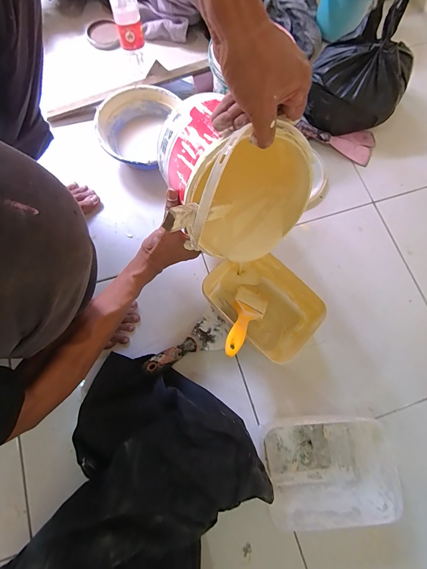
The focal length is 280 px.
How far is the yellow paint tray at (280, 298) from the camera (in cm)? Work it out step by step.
Edges: (222, 261), (307, 341)
Actual size across the view ≈ 22.0 cm
Size in the image = √((307 - 222)² + (341 - 261)²) = 117 px
Distance from the camera = focal length × actual size / size in the image = 280 × 22.0 / 117 = 52.6 cm
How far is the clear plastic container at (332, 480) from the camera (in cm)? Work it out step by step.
Edges: (268, 472), (398, 472)
Actual size across the view ≈ 21.2 cm
Size in the image = 398 - 268 = 130 px
Distance from the camera = focal length × actual size / size in the image = 280 × 21.2 / 130 = 45.7 cm
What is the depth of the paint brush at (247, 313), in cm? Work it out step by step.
Edges: (248, 286), (233, 356)
Actual size across the view ≈ 12.1 cm
Size in the image = √((248 - 233)² + (356 - 286)²) = 72 px
Distance from the camera = focal length × actual size / size in the image = 280 × 12.1 / 72 = 47.1 cm
